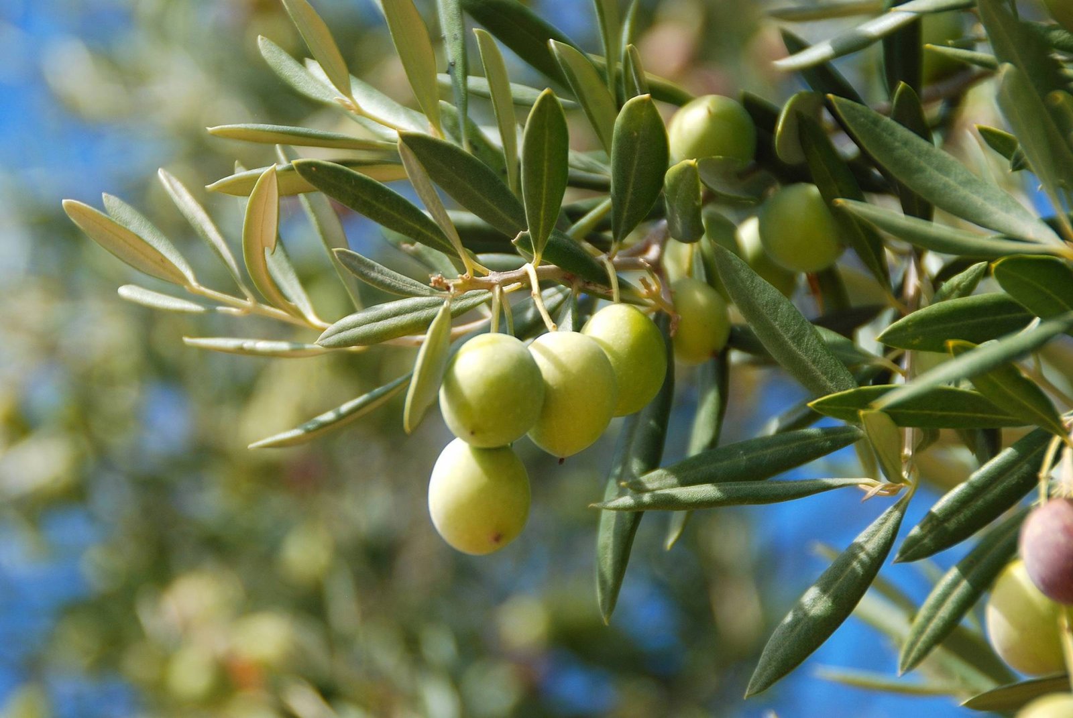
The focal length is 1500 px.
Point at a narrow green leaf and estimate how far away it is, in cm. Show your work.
Location: (624, 469)
Edge pixels: (604, 621), (664, 314)
Apparent size = √((664 - 604)² + (621 - 314)²) = 313 px
True size ≈ 6.2 cm
Depth = focal length · true size / apparent size = 1500 · 6.2 / 313 = 29.7 cm
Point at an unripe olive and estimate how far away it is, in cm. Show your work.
Location: (572, 392)
Edge pixels: (570, 455), (574, 332)
Apparent size = √((574 - 570)² + (455 - 332)²) = 123 px
True size ≈ 2.1 cm
Depth = focal length · true size / apparent size = 1500 · 2.1 / 123 = 25.6 cm
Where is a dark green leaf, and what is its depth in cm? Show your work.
Location: (827, 601)
Edge pixels: (748, 696), (911, 494)
Apparent size = √((911 - 748)² + (696 - 494)²) = 260 px
True size ≈ 4.5 cm
Depth = focal length · true size / apparent size = 1500 · 4.5 / 260 = 26.0 cm
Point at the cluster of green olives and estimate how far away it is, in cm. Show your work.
Location: (536, 409)
Edge pixels: (430, 512), (641, 310)
Apparent size = √((641 - 430)² + (512 - 310)²) = 292 px
True size ≈ 5.0 cm
Depth = focal length · true size / apparent size = 1500 · 5.0 / 292 = 25.7 cm
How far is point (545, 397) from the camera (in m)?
0.254
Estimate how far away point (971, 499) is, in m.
0.260
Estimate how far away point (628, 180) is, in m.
0.275
